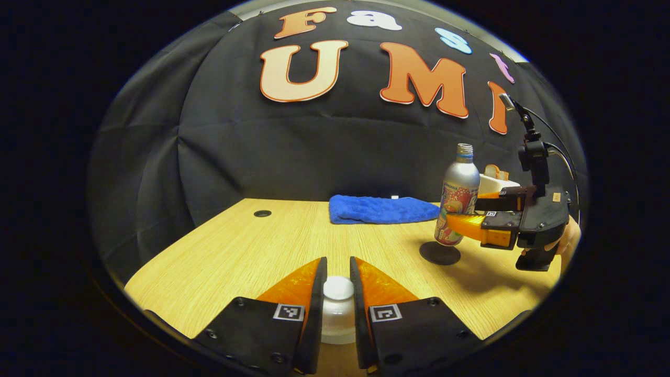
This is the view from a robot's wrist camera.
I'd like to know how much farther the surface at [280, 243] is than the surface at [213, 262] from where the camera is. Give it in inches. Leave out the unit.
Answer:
4.5
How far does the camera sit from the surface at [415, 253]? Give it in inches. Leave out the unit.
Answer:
11.3
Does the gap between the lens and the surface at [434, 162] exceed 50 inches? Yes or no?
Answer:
No
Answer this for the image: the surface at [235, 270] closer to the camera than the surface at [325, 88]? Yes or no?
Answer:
Yes
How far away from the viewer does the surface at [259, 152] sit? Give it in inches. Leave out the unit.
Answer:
20.1
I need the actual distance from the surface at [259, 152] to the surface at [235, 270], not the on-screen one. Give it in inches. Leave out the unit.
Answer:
17.0
